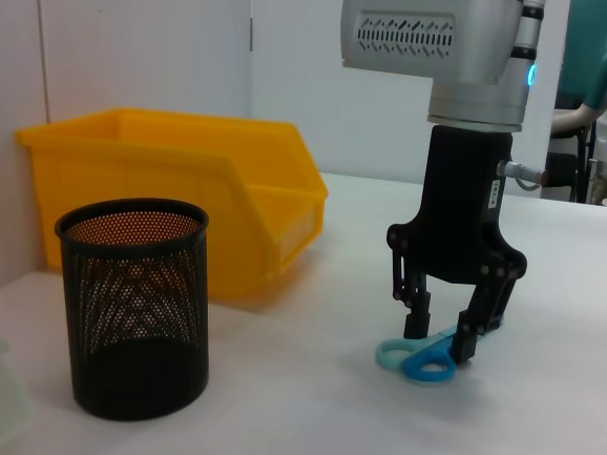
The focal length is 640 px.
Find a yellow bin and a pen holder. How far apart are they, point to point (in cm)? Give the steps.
Yellow bin: at (216, 156), depth ≈ 44.8 cm
Pen holder: at (132, 252), depth ≈ 32.2 cm
Difference in the image plane ≈ 6.4 cm
Depth difference = 44.8 − 32.2 = 12.6 cm
Straight-line distance = √(difference in the image plane² + depth difference²) = √(6.4² + 12.6²) = 14.1 cm
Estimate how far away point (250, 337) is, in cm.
44.5
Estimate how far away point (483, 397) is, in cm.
38.6
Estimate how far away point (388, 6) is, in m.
0.333
